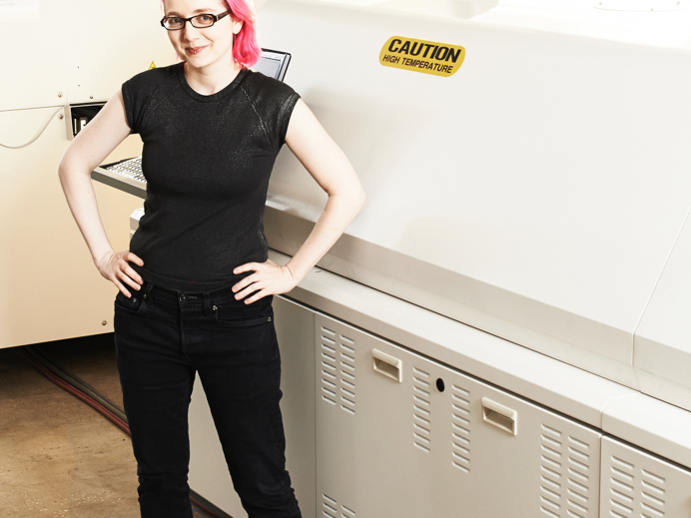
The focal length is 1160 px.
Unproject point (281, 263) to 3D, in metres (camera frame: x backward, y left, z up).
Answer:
(-2.43, 0.14, -0.01)

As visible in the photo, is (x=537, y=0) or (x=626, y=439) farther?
(x=537, y=0)

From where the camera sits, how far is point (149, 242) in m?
2.18

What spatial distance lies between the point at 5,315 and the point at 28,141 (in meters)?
0.60

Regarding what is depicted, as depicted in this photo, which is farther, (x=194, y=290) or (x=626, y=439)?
(x=194, y=290)

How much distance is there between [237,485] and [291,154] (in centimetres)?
70

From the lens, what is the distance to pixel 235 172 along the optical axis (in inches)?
82.7

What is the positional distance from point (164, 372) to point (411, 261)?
21.1 inches

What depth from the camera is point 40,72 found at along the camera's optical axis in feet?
11.9

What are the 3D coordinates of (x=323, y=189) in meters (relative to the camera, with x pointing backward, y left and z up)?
(-2.23, 0.04, 0.13)

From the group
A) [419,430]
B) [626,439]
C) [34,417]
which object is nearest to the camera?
[626,439]

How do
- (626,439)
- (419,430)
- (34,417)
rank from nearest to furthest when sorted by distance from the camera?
(626,439), (419,430), (34,417)

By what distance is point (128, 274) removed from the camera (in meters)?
2.17

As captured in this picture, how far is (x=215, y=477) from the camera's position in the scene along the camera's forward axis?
109 inches

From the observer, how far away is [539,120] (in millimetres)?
1929

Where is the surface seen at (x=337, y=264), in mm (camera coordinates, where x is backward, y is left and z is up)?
(-2312, 17, -12)

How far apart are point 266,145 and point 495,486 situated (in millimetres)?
723

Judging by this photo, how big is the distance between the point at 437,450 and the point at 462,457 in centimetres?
7

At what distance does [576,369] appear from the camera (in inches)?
71.5

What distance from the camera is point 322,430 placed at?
2357 mm

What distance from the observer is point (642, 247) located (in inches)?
67.5

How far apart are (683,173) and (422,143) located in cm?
55
